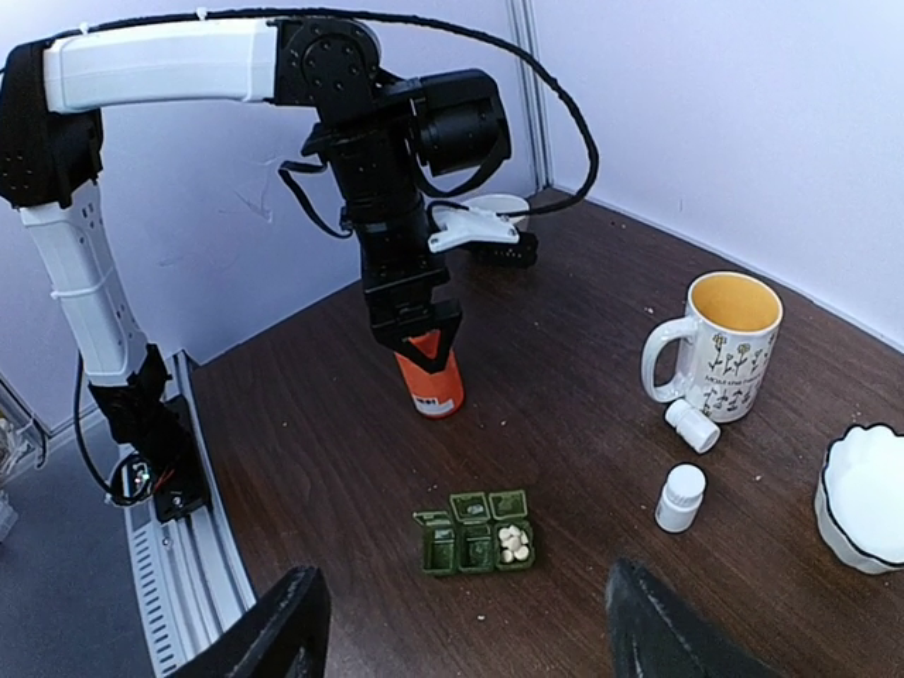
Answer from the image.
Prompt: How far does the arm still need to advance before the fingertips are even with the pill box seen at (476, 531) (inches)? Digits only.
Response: 8.3

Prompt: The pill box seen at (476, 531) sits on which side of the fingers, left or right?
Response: right

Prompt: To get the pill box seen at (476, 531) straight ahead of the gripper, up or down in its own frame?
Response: down

